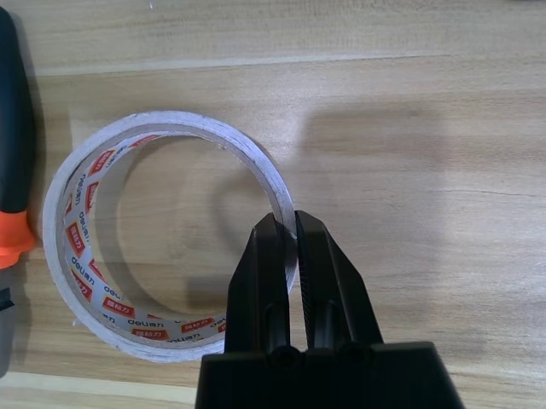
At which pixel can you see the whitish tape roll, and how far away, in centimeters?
(128,295), 16.8 centimeters

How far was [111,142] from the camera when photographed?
0.133 metres

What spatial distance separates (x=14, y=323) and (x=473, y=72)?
249 mm

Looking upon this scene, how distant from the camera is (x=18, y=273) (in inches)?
6.81

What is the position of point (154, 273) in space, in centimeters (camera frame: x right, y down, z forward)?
(-5.6, 3.4, 16.5)

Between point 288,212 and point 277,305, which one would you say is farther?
point 288,212

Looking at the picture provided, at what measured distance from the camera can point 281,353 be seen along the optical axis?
6.5 cm

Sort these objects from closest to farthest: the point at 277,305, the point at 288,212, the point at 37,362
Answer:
the point at 277,305 < the point at 288,212 < the point at 37,362

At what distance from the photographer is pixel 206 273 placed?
16.2 cm

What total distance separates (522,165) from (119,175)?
17.5 cm

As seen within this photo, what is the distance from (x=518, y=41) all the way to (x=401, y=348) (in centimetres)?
13.2

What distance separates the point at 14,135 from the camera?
150mm

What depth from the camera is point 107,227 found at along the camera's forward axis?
16.4cm

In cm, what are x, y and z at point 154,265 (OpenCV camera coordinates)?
(-5.6, 3.0, 16.4)

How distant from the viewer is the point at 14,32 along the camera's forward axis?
148mm

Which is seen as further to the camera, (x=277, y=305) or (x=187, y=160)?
(x=187, y=160)

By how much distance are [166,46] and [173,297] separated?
0.116 meters

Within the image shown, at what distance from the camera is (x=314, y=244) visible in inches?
4.23
